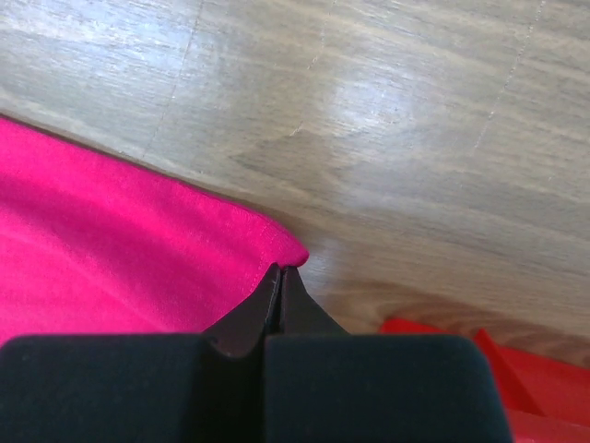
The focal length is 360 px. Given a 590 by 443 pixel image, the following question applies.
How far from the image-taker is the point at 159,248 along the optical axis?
165 mm

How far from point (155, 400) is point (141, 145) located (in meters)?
0.14

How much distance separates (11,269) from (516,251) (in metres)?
0.25

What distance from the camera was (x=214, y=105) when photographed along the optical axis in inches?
5.61

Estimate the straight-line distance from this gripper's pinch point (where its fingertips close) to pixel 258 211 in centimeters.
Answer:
2.9

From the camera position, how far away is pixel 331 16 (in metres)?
0.13

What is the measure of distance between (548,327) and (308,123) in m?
0.16

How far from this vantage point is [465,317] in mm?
181

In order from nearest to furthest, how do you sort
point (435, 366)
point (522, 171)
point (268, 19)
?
1. point (435, 366)
2. point (268, 19)
3. point (522, 171)

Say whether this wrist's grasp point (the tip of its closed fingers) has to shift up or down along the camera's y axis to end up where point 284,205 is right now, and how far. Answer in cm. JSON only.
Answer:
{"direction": "up", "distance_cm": 2.8}

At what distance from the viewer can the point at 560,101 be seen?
0.466ft

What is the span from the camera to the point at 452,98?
0.464ft

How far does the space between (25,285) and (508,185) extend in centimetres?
24.1

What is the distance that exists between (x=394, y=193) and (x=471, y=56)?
59 millimetres

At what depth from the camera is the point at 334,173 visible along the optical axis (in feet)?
0.50

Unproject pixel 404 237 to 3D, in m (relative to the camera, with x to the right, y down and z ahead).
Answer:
(0.048, 0.006, 0.164)

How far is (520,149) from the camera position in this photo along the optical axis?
0.490ft

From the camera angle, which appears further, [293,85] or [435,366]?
[293,85]

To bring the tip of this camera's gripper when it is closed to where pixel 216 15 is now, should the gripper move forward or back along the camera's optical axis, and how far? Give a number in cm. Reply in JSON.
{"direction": "back", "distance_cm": 1.9}

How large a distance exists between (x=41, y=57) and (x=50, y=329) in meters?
0.14

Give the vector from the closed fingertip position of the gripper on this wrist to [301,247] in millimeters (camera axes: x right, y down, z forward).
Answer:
(8, -9, 12)

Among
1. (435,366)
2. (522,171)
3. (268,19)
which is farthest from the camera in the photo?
(522,171)

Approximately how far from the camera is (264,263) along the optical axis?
16.2cm

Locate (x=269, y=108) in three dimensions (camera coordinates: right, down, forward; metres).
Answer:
(-0.011, -0.045, 0.143)

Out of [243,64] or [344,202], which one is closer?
[243,64]

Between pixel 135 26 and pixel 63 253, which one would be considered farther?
pixel 63 253

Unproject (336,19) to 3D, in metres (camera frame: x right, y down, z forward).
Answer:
(0.014, -0.074, 0.131)
